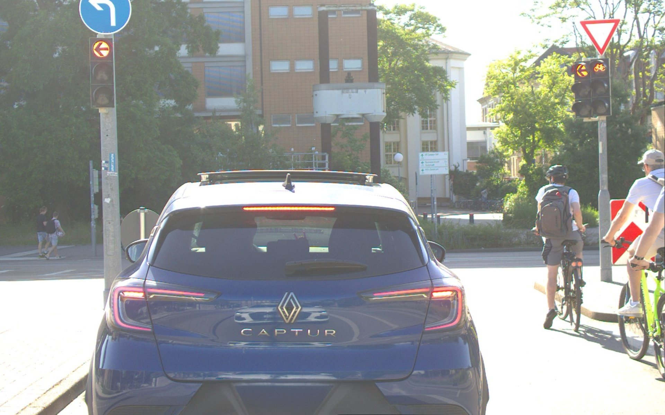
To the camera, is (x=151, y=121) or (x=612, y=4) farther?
(x=612, y=4)

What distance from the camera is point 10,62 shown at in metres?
51.2

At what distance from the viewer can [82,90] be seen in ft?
174

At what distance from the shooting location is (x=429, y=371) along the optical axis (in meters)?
4.92

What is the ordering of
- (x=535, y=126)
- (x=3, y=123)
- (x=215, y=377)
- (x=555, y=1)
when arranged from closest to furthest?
(x=215, y=377) → (x=3, y=123) → (x=555, y=1) → (x=535, y=126)

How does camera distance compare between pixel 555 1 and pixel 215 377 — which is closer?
pixel 215 377

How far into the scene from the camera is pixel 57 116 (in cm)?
5157

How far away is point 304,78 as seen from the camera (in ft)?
261

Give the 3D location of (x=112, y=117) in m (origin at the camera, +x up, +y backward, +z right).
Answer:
(3.76, -52.45, -9.65)

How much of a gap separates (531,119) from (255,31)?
63.3 feet

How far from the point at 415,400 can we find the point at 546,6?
221ft

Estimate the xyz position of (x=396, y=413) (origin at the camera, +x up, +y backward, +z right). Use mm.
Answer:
(-857, -4878, 272)

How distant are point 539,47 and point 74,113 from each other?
2980 centimetres

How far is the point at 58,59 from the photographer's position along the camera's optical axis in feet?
166

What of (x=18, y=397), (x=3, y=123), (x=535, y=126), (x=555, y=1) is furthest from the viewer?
(x=535, y=126)

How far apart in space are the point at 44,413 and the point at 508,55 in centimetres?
7249

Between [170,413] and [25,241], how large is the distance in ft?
157

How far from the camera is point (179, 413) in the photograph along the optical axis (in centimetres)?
485

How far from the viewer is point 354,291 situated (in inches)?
194

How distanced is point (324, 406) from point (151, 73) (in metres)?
50.1

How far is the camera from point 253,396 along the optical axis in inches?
190

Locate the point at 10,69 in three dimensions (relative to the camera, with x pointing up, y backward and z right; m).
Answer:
(5.77, -51.46, -13.84)
